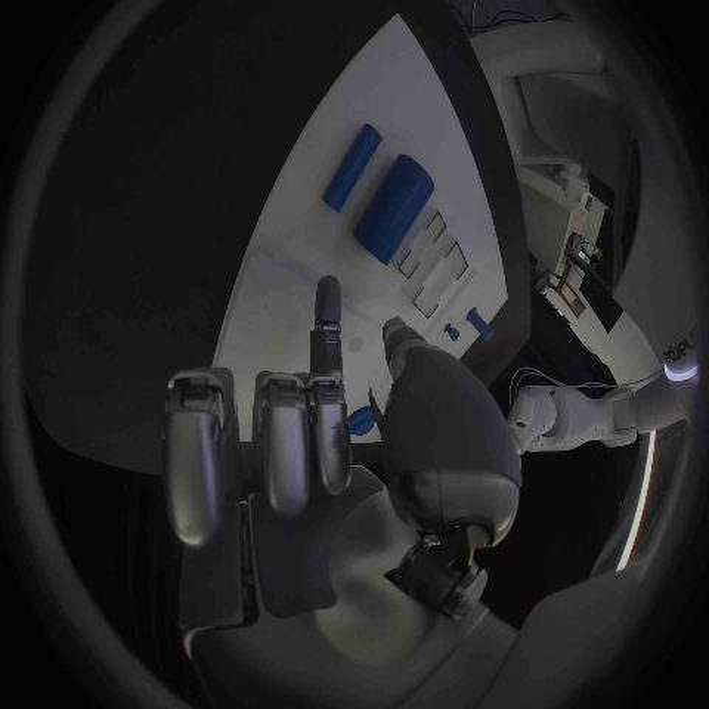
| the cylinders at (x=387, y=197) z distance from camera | 11.8 centimetres. |
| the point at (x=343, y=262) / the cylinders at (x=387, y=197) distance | 5.6 centimetres. |
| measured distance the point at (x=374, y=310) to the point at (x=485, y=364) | 42.8 centimetres. |
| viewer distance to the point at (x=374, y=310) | 20.1 centimetres. |
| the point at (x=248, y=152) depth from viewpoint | 9.0 centimetres. |
